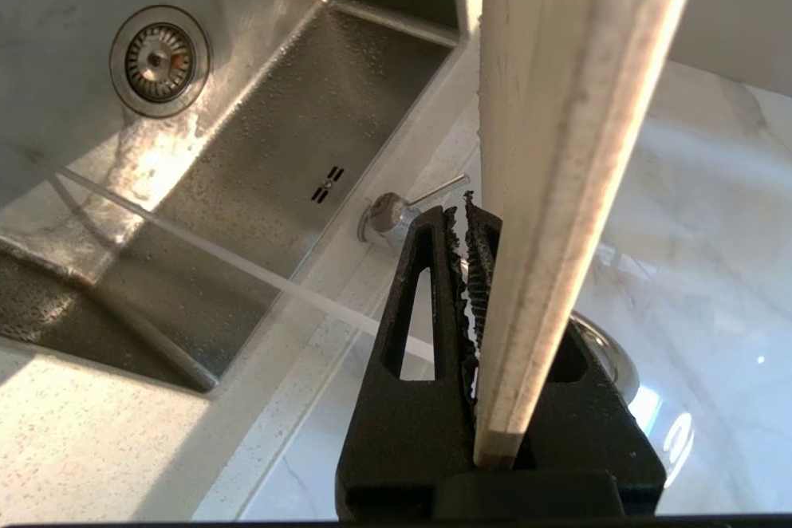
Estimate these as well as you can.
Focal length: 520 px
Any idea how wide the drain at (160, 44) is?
10.6 centimeters

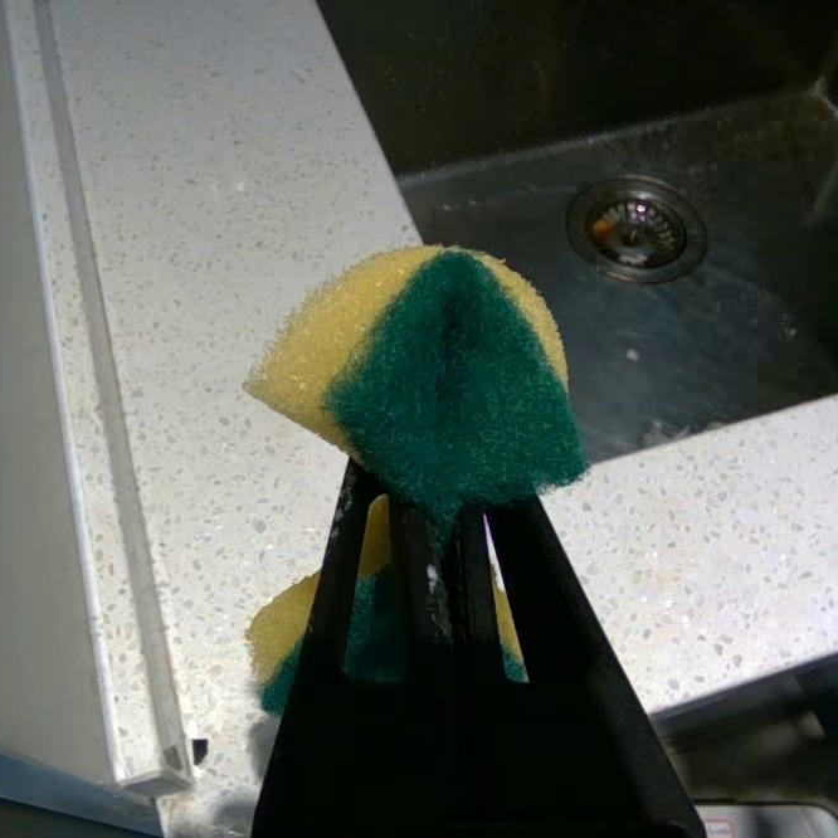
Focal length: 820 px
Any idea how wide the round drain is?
11.8 centimeters

